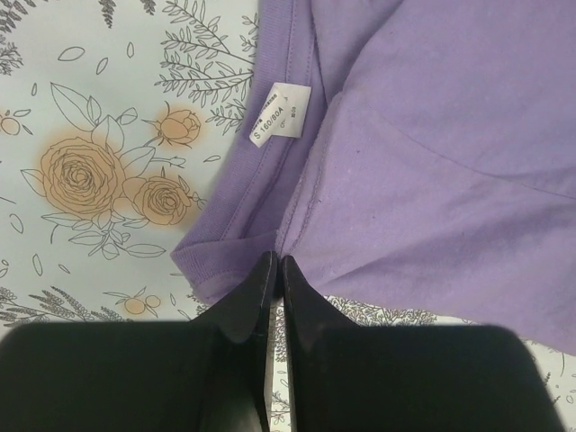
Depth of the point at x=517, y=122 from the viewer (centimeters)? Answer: 18.0 cm
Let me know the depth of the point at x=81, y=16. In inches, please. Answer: 6.0 in
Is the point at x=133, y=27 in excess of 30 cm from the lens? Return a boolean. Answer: false
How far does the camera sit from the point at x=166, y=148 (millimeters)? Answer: 175 mm
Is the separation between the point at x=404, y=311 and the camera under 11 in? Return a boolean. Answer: true
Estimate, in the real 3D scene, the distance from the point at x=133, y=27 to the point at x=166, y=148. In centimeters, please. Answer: 5.5 cm
